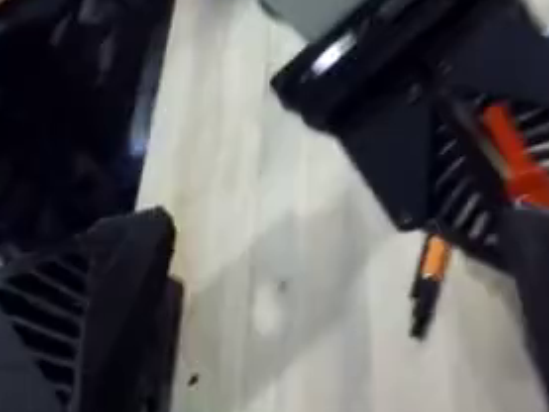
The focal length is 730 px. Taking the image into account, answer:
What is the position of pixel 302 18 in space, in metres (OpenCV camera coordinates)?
(0.010, -0.069, 0.263)

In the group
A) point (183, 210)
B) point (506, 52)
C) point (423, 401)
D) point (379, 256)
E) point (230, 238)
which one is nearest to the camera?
point (506, 52)

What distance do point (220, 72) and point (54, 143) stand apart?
116.1 centimetres

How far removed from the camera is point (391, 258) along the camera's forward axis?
0.426 meters

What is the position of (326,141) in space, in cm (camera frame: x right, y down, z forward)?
(3.7, -4.6, 51.6)

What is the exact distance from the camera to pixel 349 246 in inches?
17.80

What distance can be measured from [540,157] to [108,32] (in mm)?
2846

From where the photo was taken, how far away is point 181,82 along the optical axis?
690mm

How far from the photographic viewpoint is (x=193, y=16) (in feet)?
2.437

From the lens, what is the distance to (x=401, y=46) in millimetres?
259

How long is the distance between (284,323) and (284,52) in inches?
9.99

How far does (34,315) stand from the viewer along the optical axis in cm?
14.9

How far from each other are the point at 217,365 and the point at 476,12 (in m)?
0.297

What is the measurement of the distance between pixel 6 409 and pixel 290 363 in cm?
32.4

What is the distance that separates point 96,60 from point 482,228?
2.707 m

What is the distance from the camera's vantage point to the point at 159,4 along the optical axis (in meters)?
2.760

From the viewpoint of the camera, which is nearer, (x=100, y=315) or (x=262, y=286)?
(x=100, y=315)

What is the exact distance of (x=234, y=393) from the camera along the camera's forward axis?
45.3cm

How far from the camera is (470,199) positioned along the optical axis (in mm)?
267

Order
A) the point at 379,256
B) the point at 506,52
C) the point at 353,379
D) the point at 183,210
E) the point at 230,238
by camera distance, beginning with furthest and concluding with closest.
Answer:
the point at 183,210 > the point at 230,238 > the point at 379,256 > the point at 353,379 > the point at 506,52

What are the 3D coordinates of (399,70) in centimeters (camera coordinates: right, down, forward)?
(4.7, -5.1, 26.8)

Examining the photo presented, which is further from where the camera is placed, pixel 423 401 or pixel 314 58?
pixel 423 401

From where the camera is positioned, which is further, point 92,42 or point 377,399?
point 92,42
